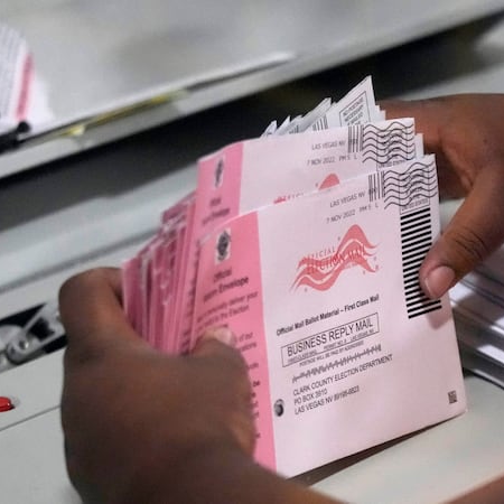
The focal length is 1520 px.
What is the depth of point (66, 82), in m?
1.139
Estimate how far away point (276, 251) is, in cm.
74.9
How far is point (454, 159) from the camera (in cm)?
88.6
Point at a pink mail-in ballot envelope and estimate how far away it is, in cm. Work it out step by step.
Position in the image: (336, 316)
Edge pixels: (334, 186), (338, 457)
Apparent size = √((338 - 334)² + (457 - 186)²) = 271 px
True size ≈ 14.0 cm
Distance from the camera = focal length × true size / apparent size = 1520 × 14.0 / 271 = 78.5 cm
